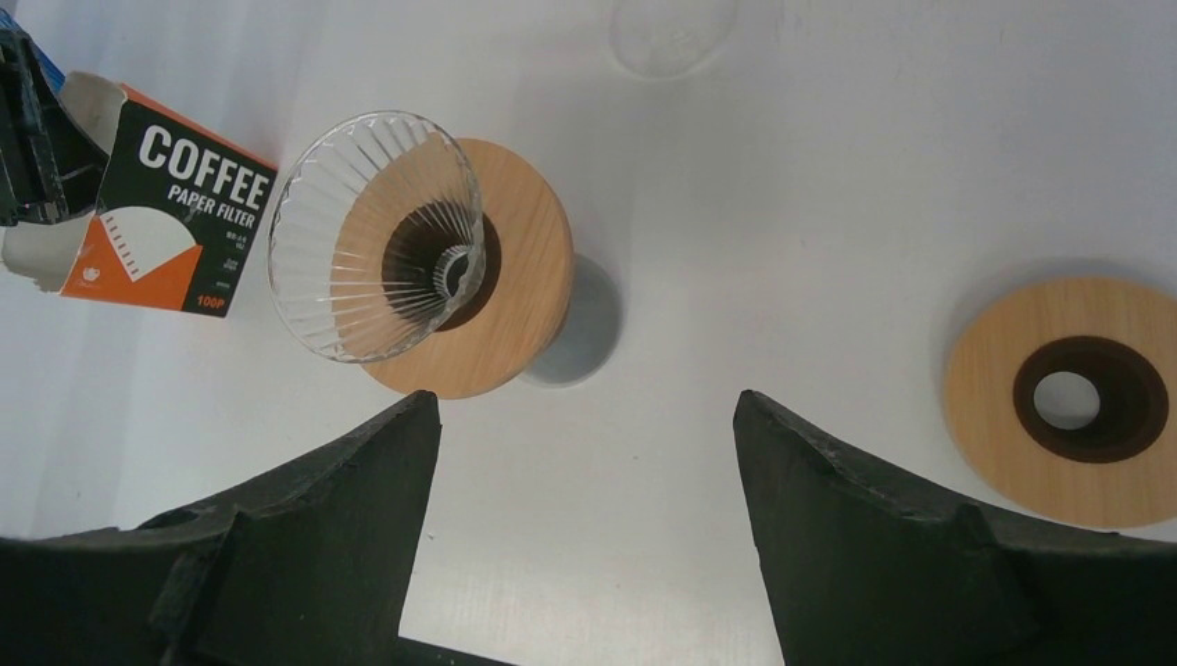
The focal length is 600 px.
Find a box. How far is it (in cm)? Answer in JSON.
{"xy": [153, 253], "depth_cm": 42.2}
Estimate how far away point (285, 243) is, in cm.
24.1
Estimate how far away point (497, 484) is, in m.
0.401
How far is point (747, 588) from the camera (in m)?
0.343
